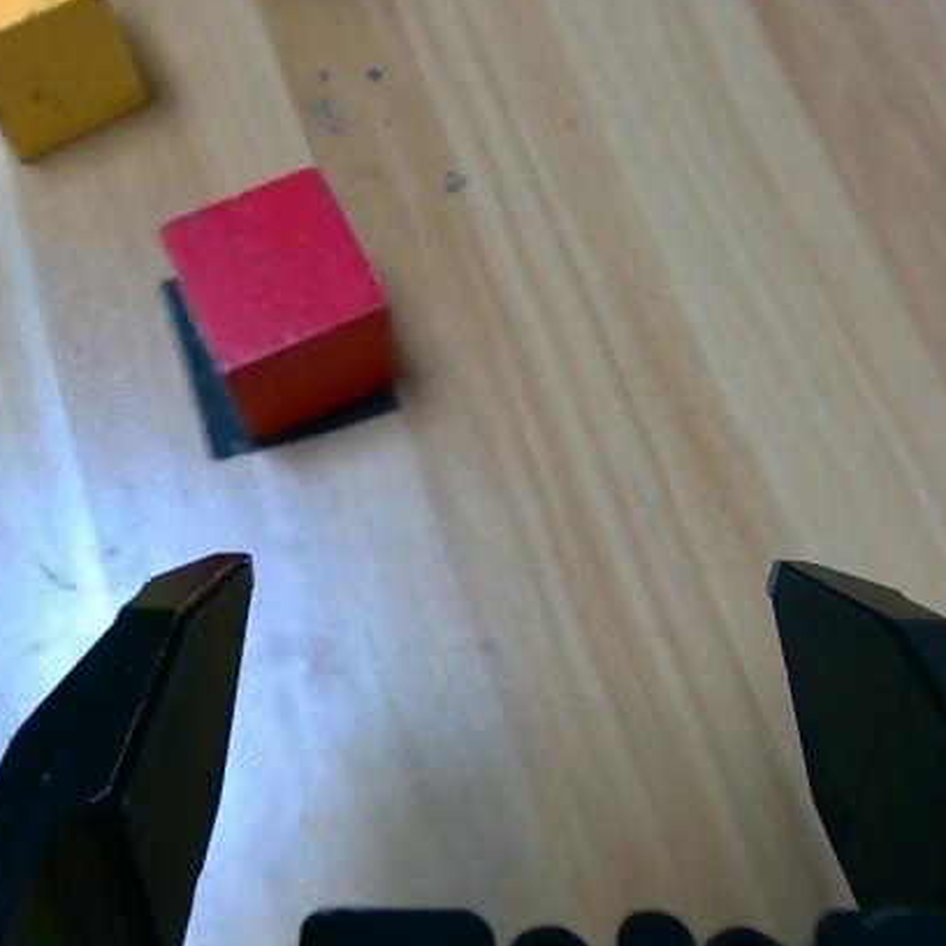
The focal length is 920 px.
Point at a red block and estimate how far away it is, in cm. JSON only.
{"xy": [286, 295], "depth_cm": 19.6}
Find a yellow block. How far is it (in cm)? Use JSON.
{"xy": [42, 52], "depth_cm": 22.5}
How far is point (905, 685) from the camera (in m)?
0.094
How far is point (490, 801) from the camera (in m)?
0.205
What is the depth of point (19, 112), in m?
0.236
